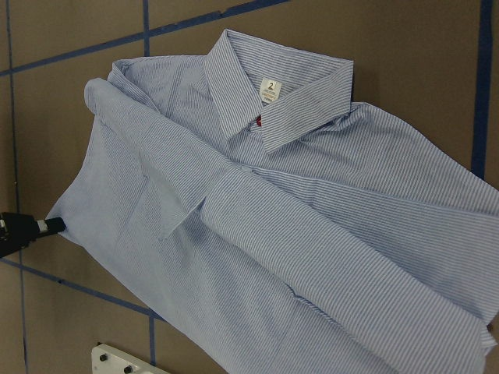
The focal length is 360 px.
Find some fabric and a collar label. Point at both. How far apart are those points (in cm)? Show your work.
Fabric: at (313, 241), depth ≈ 33.7 cm
Collar label: at (269, 87), depth ≈ 38.5 cm
Difference in the image plane ≈ 16.1 cm
Depth difference = 38.5 - 33.7 = 4.8 cm
Distance = sqrt(difference in the image plane^2 + depth difference^2) = sqrt(16.1^2 + 4.8^2) = 16.8 cm
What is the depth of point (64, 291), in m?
0.646
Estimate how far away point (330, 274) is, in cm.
31.7
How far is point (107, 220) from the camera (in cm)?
53.6
